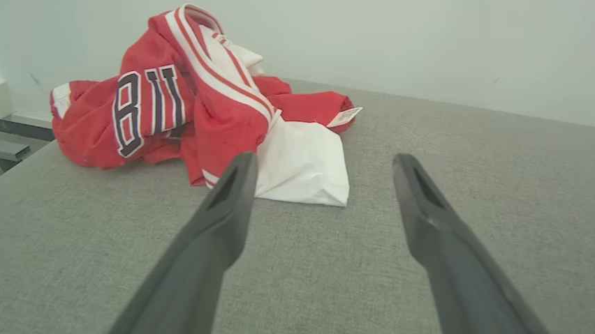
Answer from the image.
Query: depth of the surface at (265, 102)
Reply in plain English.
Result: From the viewpoint of this photo, the surface at (265, 102) is 25.7cm away.
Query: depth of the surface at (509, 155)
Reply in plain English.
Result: From the viewpoint of this photo, the surface at (509, 155) is 34.2cm away.
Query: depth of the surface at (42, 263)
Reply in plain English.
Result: From the viewpoint of this photo, the surface at (42, 263) is 22.4cm away.
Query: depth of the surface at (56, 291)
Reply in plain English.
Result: From the viewpoint of this photo, the surface at (56, 291) is 21.1cm away.
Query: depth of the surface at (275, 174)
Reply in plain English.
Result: From the viewpoint of this photo, the surface at (275, 174) is 27.4cm away.
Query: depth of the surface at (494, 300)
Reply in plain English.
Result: From the viewpoint of this photo, the surface at (494, 300) is 6.4cm away.
